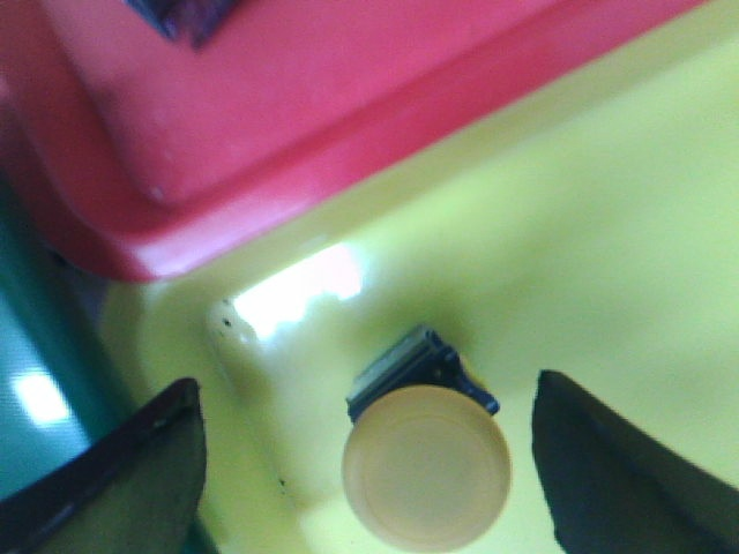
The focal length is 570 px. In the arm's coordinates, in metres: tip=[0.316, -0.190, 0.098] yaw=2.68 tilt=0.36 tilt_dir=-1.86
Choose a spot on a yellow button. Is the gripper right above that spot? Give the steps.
Yellow button: pixel (426, 468)
Spot straight below the gripper: (383, 403)
Offset right in the image ≈ 0.009 m
Offset up in the image ≈ -0.014 m
Image right, in the arm's axes = (cos(yaw), sin(yaw)) = (cos(2.68), sin(2.68)) = (-0.895, 0.445)
Image up, in the arm's axes = (-sin(yaw), cos(yaw)) = (-0.445, -0.895)
Move = offset right * image right + offset up * image up = 0.009 * (-0.895, 0.445) + (-0.014) * (-0.445, -0.895) = (-0.002, 0.017) m
Target = tip + move = (0.316, -0.190) + (-0.002, 0.017) = (0.314, -0.173) m
Length of the move = sqrt((-0.002)^2 + 0.017^2) = 0.017 m
Lined up (within 0.02 m)? 0.017 < 0.02, so yes
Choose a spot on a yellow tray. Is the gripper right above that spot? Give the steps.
Yellow tray: pixel (601, 231)
Spot straight below the gripper: (383, 403)
Offset right in the image ≈ 0.072 m
Offset up in the image ≈ 0.041 m
Image right, in the arm's axes = (cos(yaw), sin(yaw)) = (cos(2.68), sin(2.68)) = (-0.895, 0.445)
Image up, in the arm's axes = (-sin(yaw), cos(yaw)) = (-0.445, -0.895)
Move = offset right * image right + offset up * image up = 0.072 * (-0.895, 0.445) + 0.041 * (-0.445, -0.895) = (-0.083, -0.005) m
Target = tip + move = (0.316, -0.190) + (-0.083, -0.005) = (0.233, -0.195) m
Length of the move = sqrt((-0.083)^2 + (-0.005)^2) = 0.083 m
Lined up (within 0.02 m)? 0.083 >= 0.02, so no
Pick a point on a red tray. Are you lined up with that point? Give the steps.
Red tray: pixel (232, 104)
Spot straight below the gripper: (383, 403)
Offset right in the image ≈ -0.054 m
Offset up in the image ≈ 0.089 m
Image right, in the arm's axes = (cos(yaw), sin(yaw)) = (cos(2.68), sin(2.68)) = (-0.895, 0.445)
Image up, in the arm's axes = (-sin(yaw), cos(yaw)) = (-0.445, -0.895)
Move = offset right * image right + offset up * image up = -0.054 * (-0.895, 0.445) + 0.089 * (-0.445, -0.895) = (0.009, -0.104) m
Target = tip + move = (0.316, -0.190) + (0.009, -0.104) = (0.325, -0.294) m
Length of the move = sqrt(0.009^2 + (-0.104)^2) = 0.104 m
Lined up (within 0.02 m)? 0.104 >= 0.02, so no
